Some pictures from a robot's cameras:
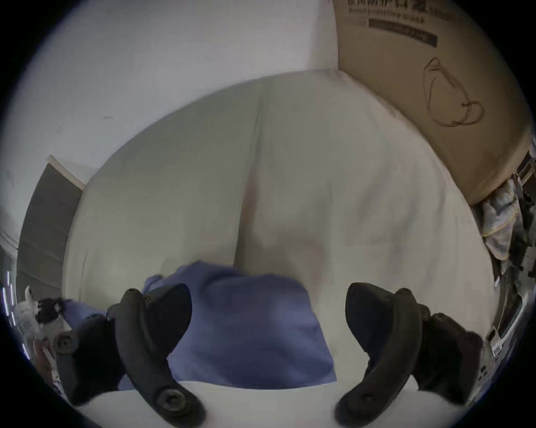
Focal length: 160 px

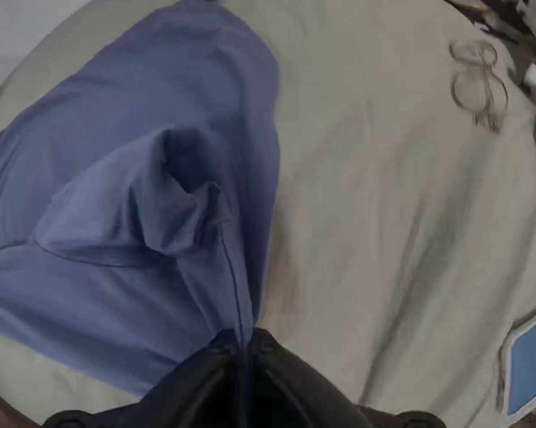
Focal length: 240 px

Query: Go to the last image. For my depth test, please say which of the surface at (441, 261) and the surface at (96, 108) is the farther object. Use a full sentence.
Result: Of the surface at (441, 261) and the surface at (96, 108), the camera is farther from the surface at (96, 108).
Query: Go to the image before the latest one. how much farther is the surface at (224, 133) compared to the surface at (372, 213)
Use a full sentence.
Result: Taking the surface at (372, 213) as the reference, the surface at (224, 133) is farther away by 4.5 in.
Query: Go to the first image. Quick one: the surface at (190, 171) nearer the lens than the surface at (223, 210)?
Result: nope
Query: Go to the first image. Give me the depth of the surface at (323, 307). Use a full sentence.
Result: The depth of the surface at (323, 307) is 4.5 in.
